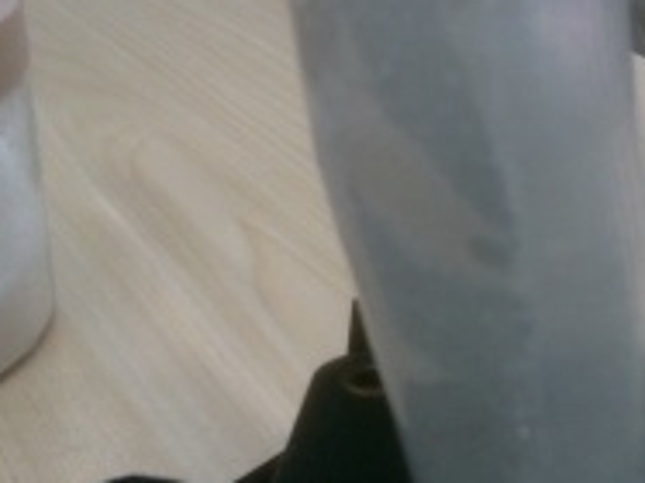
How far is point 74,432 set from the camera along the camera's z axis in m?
0.190

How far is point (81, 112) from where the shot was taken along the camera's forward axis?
13.03 inches

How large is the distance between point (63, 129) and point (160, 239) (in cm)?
8.9

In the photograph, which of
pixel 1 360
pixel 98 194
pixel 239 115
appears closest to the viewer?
pixel 1 360

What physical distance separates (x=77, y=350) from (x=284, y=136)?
145mm

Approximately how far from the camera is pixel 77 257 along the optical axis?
0.247 meters

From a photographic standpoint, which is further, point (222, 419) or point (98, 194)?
point (98, 194)

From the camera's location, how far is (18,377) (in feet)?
0.667

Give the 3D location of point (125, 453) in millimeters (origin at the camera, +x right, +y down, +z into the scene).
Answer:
(-46, 50, 186)

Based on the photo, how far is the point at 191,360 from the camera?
0.213 meters

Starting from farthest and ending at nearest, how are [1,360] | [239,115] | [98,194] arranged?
[239,115], [98,194], [1,360]

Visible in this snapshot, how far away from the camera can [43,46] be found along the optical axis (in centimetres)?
38.4

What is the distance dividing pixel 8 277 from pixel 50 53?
0.222 meters

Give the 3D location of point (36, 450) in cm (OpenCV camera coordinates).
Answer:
(-6.6, 4.9, 18.5)

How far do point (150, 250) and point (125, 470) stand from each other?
0.289 ft

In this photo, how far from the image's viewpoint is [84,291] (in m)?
0.233

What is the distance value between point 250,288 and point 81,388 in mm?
60

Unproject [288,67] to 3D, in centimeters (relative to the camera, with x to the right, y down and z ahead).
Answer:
(-1.7, -9.1, 39.3)

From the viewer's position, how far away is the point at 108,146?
12.15 inches

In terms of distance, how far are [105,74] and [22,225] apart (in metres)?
0.194

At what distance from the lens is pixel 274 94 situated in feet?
1.187
